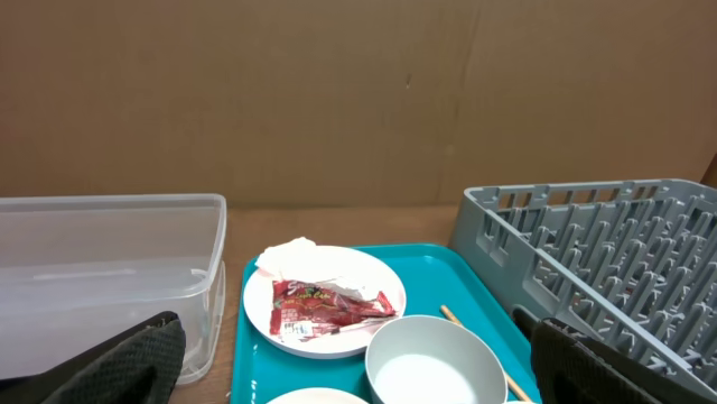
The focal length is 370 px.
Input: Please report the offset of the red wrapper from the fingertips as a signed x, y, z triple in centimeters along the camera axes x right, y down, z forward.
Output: (-5.0, 8.0, 29.3)
